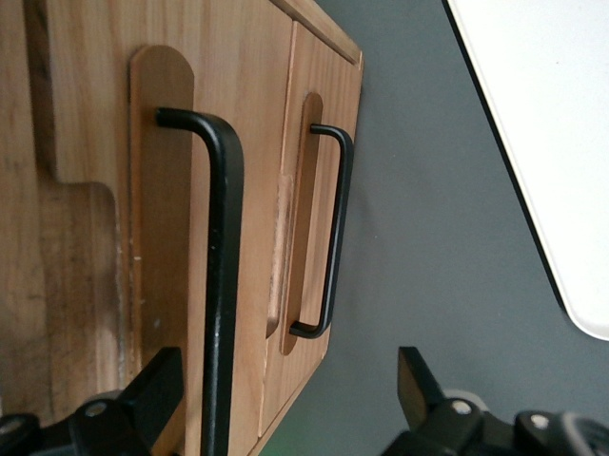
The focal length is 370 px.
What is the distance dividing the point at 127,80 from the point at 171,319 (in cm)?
9.7

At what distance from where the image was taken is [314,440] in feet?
1.612

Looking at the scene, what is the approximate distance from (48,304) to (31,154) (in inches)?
1.81

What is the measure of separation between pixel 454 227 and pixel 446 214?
0.015 m

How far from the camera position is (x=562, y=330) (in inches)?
13.69

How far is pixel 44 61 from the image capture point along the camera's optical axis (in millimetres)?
98

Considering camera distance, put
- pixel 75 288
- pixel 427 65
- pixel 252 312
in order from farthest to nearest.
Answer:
pixel 427 65
pixel 252 312
pixel 75 288

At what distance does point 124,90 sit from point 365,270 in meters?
0.334

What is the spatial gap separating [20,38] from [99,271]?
2.84 inches

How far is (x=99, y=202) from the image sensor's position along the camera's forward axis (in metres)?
0.122

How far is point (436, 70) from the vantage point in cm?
34.9

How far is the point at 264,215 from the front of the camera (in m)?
0.237

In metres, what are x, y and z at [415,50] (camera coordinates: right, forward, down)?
(0.103, 0.354, -0.173)

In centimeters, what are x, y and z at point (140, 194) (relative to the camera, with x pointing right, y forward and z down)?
(-6.1, 13.2, -1.2)

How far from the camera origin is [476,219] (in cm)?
36.1

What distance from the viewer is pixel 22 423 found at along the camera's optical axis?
9.1cm

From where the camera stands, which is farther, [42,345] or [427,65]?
[427,65]

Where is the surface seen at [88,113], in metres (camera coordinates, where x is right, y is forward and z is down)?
(-0.068, 0.112, -0.036)

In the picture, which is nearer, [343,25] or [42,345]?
[42,345]

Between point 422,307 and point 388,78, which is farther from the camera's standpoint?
point 422,307

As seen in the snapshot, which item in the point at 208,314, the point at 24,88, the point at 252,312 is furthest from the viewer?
the point at 252,312

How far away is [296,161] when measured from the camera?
0.269 m

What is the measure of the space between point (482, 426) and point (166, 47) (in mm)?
156
